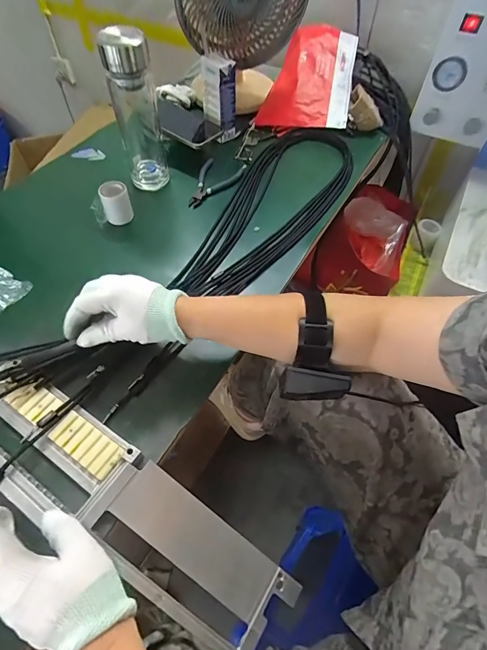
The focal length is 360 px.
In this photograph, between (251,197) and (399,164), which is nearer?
(251,197)

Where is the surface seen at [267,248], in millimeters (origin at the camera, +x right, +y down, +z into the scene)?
(36, -116, 541)

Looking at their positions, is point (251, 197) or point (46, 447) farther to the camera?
point (251, 197)

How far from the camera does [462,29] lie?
2.095ft

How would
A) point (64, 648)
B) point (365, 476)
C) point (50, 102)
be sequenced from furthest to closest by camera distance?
point (50, 102)
point (365, 476)
point (64, 648)

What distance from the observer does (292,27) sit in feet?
2.18

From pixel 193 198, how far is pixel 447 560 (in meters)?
0.56

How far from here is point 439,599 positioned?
0.27 m

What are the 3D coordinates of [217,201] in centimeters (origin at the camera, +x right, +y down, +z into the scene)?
(-4.4, -20.9, 60.7)

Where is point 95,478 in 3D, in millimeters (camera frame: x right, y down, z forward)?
(-144, 149, 349)

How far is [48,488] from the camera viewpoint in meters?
0.34

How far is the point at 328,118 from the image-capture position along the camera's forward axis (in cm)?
70.0

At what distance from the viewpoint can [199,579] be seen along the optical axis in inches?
13.17

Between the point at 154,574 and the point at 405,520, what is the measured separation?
0.28 metres

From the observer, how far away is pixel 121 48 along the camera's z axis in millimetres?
466

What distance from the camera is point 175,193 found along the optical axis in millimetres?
636

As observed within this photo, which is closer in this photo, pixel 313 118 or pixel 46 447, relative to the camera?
pixel 46 447

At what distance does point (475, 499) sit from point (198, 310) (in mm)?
287

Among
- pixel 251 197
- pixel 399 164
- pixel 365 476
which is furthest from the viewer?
pixel 399 164

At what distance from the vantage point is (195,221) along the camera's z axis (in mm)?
601

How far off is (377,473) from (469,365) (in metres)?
0.19

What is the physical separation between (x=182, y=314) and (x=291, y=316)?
0.11 metres

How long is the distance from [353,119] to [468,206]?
0.920ft
